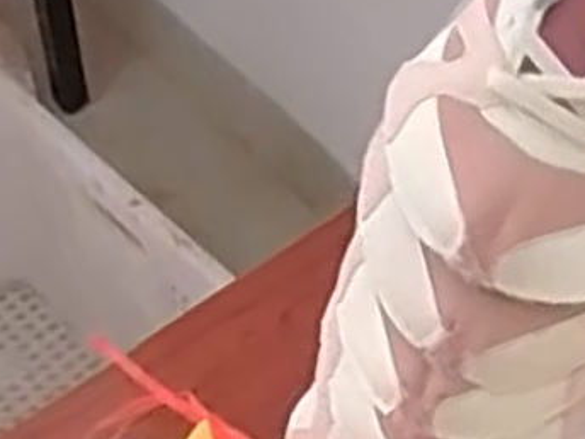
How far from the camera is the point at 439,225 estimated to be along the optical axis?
391 mm

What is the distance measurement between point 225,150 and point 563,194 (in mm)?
1030

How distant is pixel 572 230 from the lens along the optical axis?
0.383 m

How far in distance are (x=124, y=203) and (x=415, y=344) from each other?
1.856ft

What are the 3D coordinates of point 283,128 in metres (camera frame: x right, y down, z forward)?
(-0.009, -0.098, 1.374)

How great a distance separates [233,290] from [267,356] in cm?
4.5

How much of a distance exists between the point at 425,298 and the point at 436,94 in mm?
66

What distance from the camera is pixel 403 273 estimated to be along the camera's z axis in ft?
1.370

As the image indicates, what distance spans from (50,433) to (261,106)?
0.861 meters

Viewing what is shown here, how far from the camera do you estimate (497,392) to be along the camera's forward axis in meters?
0.421

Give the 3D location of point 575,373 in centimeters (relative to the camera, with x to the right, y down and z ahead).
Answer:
(9.8, 5.3, 43.0)

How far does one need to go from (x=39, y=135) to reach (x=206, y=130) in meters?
0.403

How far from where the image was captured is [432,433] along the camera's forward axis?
1.379 ft

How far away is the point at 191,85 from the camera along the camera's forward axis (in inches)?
55.33

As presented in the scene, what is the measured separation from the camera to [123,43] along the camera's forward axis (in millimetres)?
1417

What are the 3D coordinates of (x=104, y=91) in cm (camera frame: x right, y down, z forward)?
(-20.9, -14.2, 143.3)

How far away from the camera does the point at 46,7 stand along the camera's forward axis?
143.0 cm

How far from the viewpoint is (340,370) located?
1.540 feet
